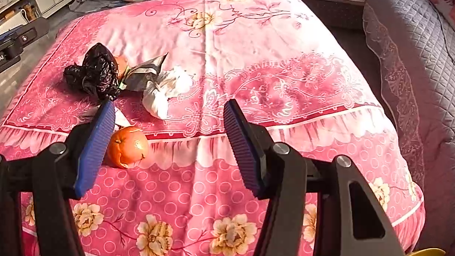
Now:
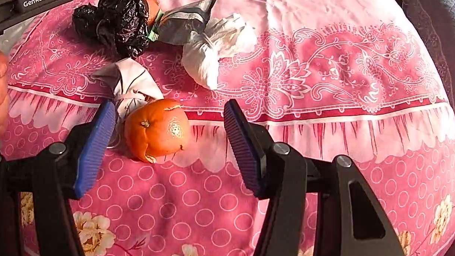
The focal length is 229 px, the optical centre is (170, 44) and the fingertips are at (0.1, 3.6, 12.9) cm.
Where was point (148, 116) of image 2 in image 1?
[120, 136]
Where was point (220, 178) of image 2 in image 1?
[169, 173]
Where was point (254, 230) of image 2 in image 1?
[192, 203]
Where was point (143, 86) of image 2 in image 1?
[117, 119]
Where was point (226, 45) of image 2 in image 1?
[170, 89]
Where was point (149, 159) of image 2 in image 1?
[123, 165]
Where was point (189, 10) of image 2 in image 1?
[146, 66]
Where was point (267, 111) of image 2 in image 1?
[200, 130]
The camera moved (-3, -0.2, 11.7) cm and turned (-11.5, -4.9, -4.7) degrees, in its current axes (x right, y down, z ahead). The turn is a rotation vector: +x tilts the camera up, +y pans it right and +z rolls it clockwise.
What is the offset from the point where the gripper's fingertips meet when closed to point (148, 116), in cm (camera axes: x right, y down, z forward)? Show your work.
In image 1: (120, 136)
Lens distortion: too large to triangulate
Estimated depth ≈ 18.3 cm
Right of the camera ≈ -1.8 cm
Down from the camera ≈ 5.9 cm
From the fingertips = (right, down, depth) − fingertips = (-1.8, 5.9, 18.3) − (0.1, 3.6, 12.9) = (-1.9, 2.3, 5.4) cm
Is that point where the fingertips would close? no
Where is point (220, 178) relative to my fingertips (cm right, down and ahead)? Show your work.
In image 1: (169, 173)
Lens distortion: large, but it mostly cancels out here
Without the rotation = (169, 173) rotated by (11.5, 4.9, 4.7) degrees = (180, 118)
Disparity in y = 118 − 178 = -60 px
Pixels from centre = 118 − 44 = 74 px
Depth = (focal length × move down − pixels from centre × move ahead) ÷ disparity = (229 × (-0.2) − 74 × 11.7) ÷ (-60) = (-45.8 − 865.8) ÷ (-60) = -911.6 ÷ (-60) = 15.2 cm
Right of the camera ≈ 3.9 cm
Down from the camera ≈ 10.3 cm
From the fingertips = (right, down, depth) − fingertips = (3.9, 10.3, 15.2) − (0.1, 3.6, 12.9) = (3.8, 6.7, 2.3) cm
Is that point where the fingertips would close? no
